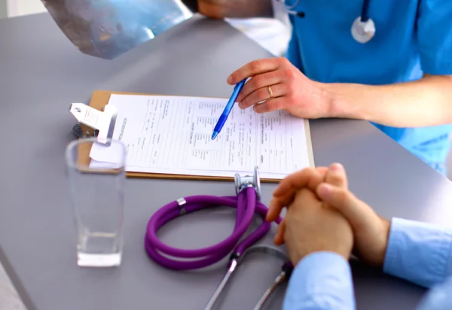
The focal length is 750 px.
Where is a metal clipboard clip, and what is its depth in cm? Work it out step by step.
Location: (94, 122)
Opposite edges: (69, 111), (114, 129)
Span in the image = sqrt((114 - 69)^2 + (129 - 111)^2) = 48 px
Physical span: about 6.1 cm
Depth = focal length * physical span / span in the image = 750 * 6.1 / 48 = 95.3 cm
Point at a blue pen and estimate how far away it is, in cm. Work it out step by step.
Location: (227, 108)
Opposite edges: (212, 139), (245, 79)
Span in the image = sqrt((245 - 212)^2 + (139 - 79)^2) = 68 px
Physical span: about 8.9 cm
Depth = focal length * physical span / span in the image = 750 * 8.9 / 68 = 98.2 cm
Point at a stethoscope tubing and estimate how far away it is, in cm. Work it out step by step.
Location: (208, 252)
Opposite edges: (145, 247), (280, 217)
Span in the image = sqrt((280 - 145)^2 + (247 - 217)^2) = 138 px
Physical span: about 15.1 cm
Depth = focal length * physical span / span in the image = 750 * 15.1 / 138 = 82.1 cm
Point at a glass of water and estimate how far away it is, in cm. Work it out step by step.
Location: (97, 199)
Opposite edges: (94, 138), (100, 265)
Span in the image = sqrt((100 - 94)^2 + (265 - 138)^2) = 127 px
Physical span: about 13.3 cm
Depth = focal length * physical span / span in the image = 750 * 13.3 / 127 = 78.5 cm
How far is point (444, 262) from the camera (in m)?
0.801
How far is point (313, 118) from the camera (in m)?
1.019
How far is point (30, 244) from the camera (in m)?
0.804
